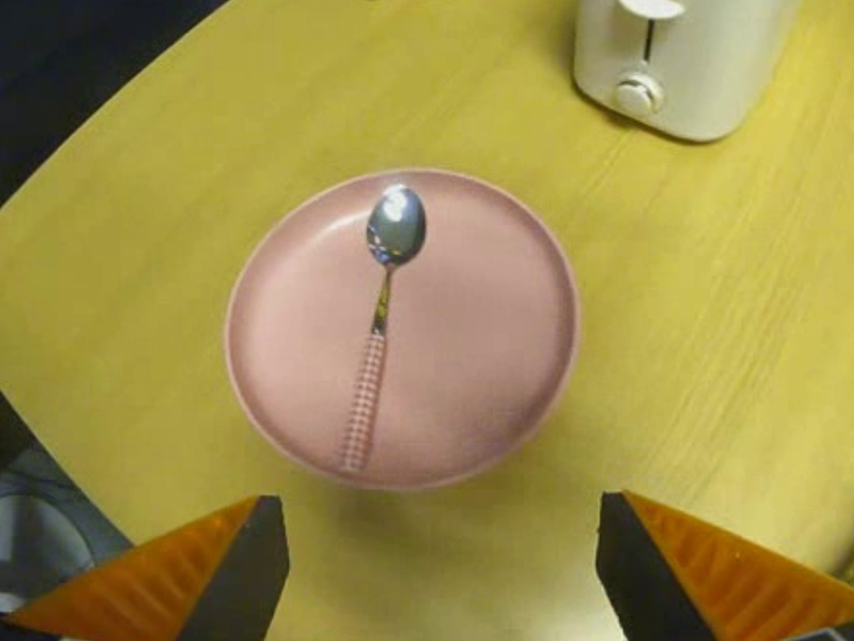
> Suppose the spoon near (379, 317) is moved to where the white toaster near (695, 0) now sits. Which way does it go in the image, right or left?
right
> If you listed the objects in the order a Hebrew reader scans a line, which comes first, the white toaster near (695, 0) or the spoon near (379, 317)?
the white toaster
